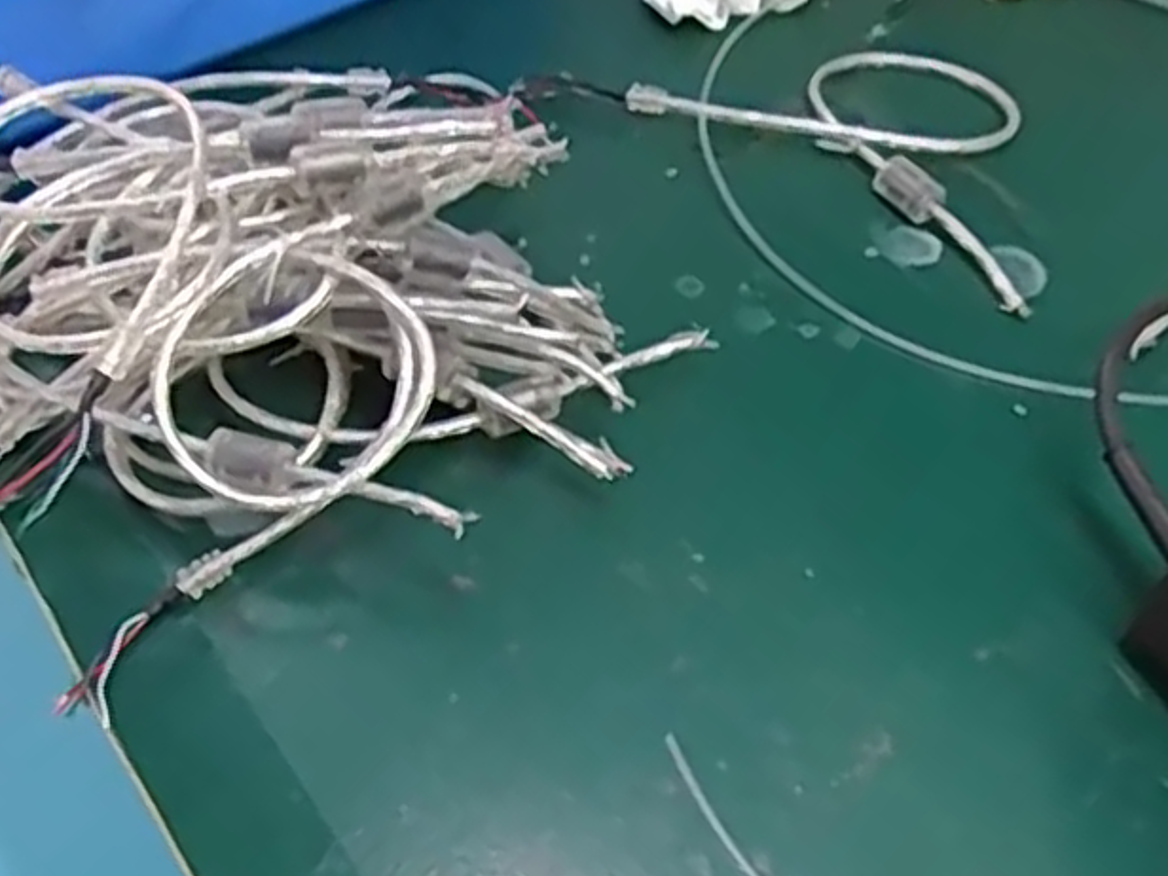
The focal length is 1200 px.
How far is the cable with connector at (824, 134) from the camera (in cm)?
50.6
